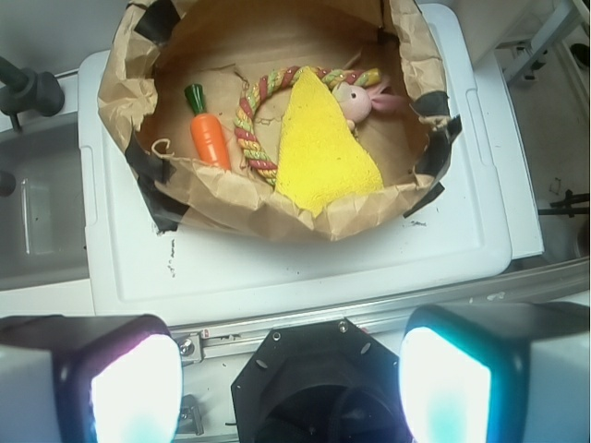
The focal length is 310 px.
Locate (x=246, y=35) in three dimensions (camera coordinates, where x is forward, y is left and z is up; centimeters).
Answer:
(30.0, 3.5, 19.3)

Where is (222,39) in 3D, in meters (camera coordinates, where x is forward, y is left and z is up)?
(0.297, 0.059, 0.188)

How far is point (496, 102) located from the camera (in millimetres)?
312

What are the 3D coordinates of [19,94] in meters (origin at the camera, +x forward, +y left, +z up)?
(0.281, 0.265, 0.134)

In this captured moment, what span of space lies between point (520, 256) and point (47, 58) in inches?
21.42

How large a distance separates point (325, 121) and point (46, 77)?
0.976 feet

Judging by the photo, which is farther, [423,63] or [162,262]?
[162,262]

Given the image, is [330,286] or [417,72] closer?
[417,72]

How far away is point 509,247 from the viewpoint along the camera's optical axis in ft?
0.964

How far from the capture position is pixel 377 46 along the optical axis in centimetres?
29.9

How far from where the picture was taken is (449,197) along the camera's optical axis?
0.296 meters

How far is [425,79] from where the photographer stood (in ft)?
0.664

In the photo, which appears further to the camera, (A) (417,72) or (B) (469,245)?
(B) (469,245)

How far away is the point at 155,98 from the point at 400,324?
28.0 cm

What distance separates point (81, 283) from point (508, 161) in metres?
0.464

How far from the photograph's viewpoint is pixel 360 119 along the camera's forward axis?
11.08 inches

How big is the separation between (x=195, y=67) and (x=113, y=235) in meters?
0.188

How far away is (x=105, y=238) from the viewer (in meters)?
0.294

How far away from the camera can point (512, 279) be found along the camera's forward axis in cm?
28.7

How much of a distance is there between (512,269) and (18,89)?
535mm

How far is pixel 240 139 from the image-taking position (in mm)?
283
